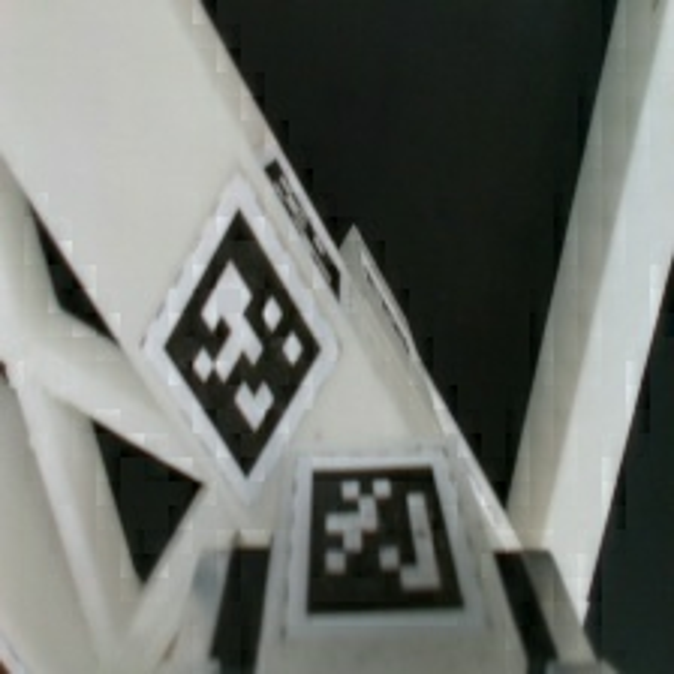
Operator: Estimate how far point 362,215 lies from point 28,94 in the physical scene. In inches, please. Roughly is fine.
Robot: 5 inches
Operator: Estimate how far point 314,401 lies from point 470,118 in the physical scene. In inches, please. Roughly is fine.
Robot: 4 inches
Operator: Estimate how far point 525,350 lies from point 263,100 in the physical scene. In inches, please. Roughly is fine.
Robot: 4 inches
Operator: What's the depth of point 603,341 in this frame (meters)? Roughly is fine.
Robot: 0.16 meters
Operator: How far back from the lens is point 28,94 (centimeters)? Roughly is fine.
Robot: 8 centimeters
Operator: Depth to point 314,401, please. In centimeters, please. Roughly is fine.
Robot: 9 centimeters
